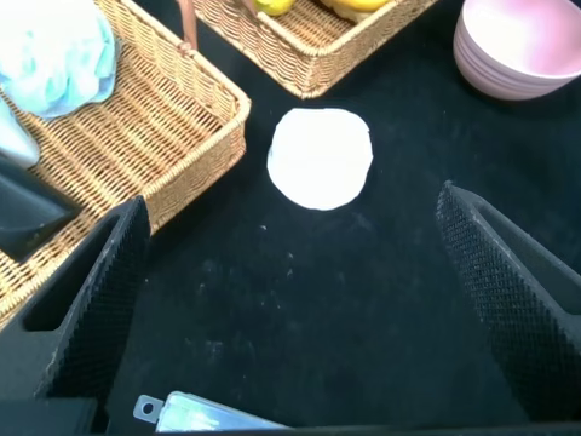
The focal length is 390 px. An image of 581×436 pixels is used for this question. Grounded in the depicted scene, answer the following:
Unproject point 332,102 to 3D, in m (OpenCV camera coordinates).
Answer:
(0.046, -0.130, 0.442)

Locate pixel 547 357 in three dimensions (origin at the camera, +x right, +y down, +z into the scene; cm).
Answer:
(5.1, 2.8, 8.2)

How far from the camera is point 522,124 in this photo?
1.543ft

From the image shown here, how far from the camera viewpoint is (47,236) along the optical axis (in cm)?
29.9

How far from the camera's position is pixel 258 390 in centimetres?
31.0

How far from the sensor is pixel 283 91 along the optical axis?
1.441 feet

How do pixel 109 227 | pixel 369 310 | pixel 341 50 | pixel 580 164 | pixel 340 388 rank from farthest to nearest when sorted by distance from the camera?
pixel 580 164
pixel 341 50
pixel 369 310
pixel 340 388
pixel 109 227

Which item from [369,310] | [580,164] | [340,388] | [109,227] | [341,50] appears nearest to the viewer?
[109,227]

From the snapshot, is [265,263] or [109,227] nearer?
[109,227]

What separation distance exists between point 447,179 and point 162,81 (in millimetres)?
317

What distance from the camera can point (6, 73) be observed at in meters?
0.281

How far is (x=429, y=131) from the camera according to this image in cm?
44.5

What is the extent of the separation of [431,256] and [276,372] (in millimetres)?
182

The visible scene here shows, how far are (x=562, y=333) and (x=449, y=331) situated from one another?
30.0 cm

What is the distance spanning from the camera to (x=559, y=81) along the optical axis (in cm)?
41.7

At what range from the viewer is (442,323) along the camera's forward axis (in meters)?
0.355

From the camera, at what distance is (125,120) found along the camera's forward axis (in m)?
0.377

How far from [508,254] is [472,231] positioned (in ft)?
0.045

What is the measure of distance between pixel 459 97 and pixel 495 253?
17.00 inches

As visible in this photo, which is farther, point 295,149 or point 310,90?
point 310,90

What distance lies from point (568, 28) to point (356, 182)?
0.321 metres

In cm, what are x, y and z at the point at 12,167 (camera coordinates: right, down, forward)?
(-20.9, -3.8, 27.7)

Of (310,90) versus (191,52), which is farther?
(310,90)
